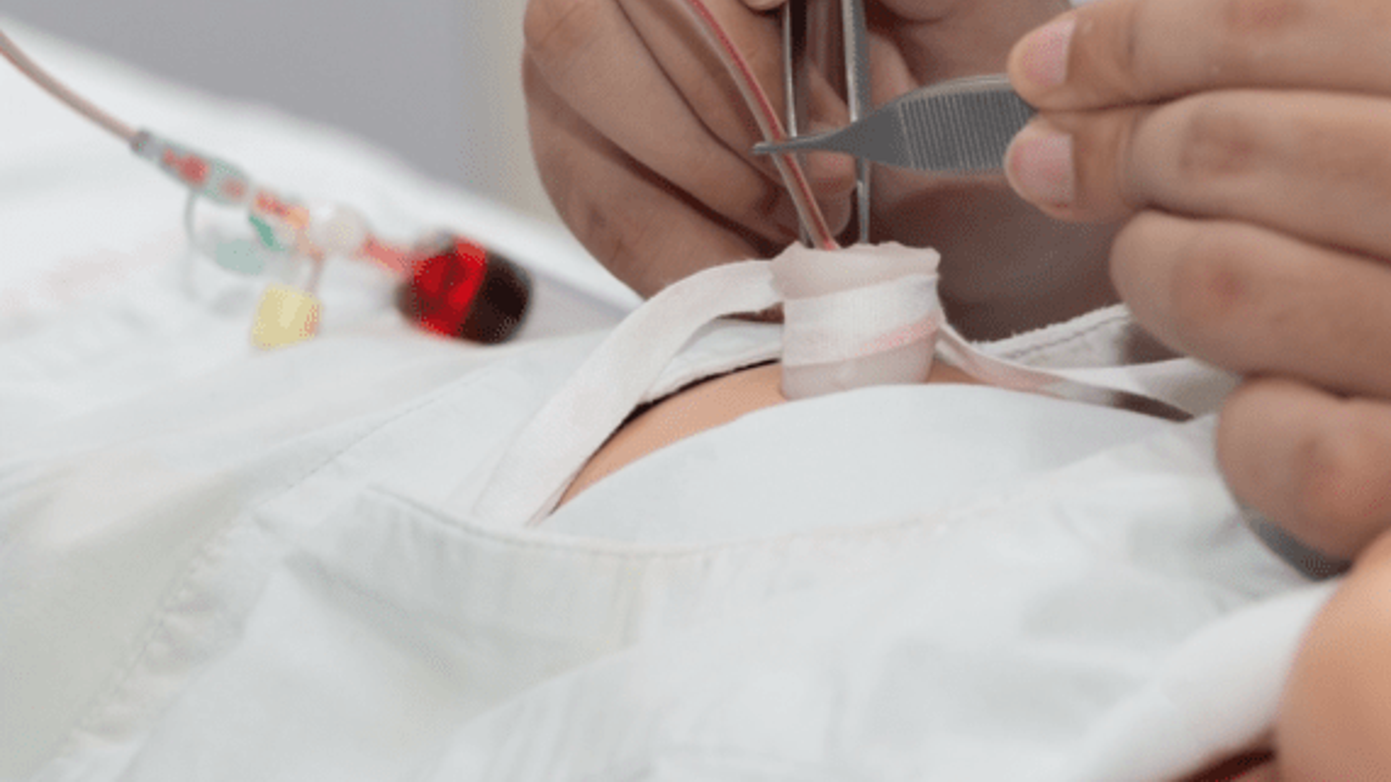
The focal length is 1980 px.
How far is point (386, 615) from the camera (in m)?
0.321
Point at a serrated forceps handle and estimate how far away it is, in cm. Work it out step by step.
Location: (931, 130)
Edges: (756, 152), (1034, 113)
Size in the image = sqrt((1034 - 756)^2 + (152 - 113)^2) = 281 px
Physical size: about 4.6 cm
Depth = focal length * physical size / size in the image = 1980 * 4.6 / 281 = 32.4 cm
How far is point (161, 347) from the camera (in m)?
0.470
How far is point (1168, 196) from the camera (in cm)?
28.9
